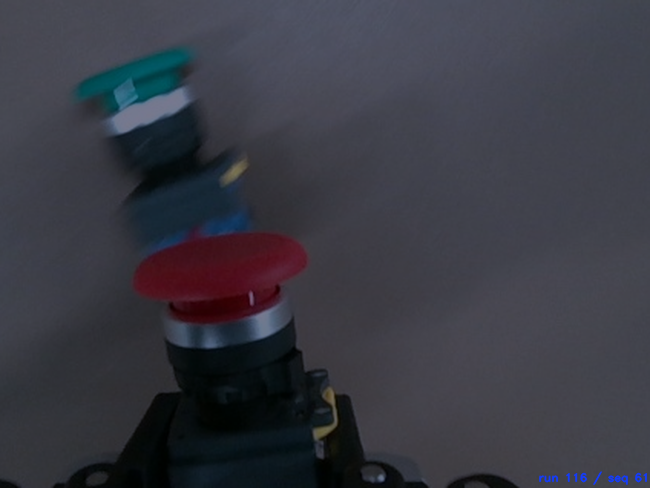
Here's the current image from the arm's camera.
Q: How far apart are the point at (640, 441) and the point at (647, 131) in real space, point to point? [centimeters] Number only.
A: 12.6
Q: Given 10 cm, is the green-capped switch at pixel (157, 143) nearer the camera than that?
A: No.
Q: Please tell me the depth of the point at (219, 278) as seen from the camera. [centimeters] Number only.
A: 13.0
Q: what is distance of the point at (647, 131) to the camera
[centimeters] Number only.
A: 21.7
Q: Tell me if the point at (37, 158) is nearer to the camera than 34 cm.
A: Yes.
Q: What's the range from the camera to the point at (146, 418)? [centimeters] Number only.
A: 14.6
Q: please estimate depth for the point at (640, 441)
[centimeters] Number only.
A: 25.2
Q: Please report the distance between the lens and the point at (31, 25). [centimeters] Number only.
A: 18.4
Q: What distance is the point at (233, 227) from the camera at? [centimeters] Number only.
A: 17.3
